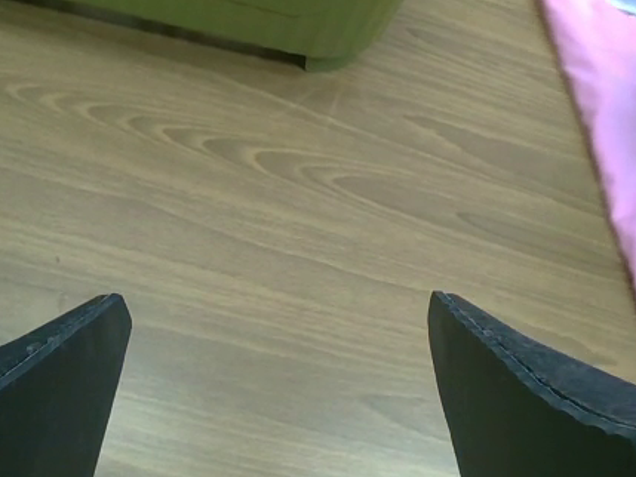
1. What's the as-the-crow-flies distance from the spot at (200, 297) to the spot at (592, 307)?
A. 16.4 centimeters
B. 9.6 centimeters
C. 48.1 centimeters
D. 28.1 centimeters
D
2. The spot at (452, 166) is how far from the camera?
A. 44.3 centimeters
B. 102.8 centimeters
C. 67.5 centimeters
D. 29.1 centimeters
A
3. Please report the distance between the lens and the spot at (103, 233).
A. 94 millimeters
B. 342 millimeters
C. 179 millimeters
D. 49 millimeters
B
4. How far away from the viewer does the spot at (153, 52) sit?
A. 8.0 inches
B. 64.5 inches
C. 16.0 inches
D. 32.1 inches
C
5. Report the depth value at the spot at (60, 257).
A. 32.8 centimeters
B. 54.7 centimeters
A
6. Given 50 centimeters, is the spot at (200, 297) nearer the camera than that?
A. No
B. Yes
B
